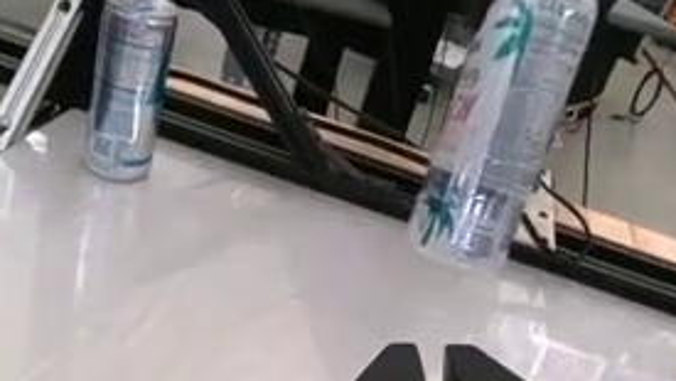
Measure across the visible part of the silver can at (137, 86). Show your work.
True size ≈ 5.1 cm
Edge pixels: (94, 79), (164, 91)
Apparent size = √((164 − 94)² + (91 − 79)²) = 71 px
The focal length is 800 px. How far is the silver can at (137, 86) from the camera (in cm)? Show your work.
Depth = focal length × true size / apparent size = 800 × 5.1 / 71 = 57.5 cm
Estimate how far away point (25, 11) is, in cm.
296.9
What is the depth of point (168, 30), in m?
0.580
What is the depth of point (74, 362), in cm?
44.3
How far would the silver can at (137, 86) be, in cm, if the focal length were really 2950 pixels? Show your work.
Depth = focal length × true size / apparent size = 2950 × 5.1 / 71 = 211.9 cm
